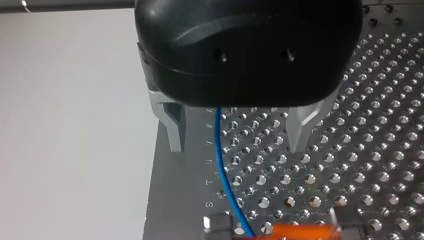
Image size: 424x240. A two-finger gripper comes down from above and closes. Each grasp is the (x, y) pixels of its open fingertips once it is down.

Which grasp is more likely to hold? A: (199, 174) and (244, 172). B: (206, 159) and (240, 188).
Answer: A

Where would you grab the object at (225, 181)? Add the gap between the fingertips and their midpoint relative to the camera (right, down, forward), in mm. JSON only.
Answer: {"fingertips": [[206, 180], [240, 174]], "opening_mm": 28, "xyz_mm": [7, 40, 250]}

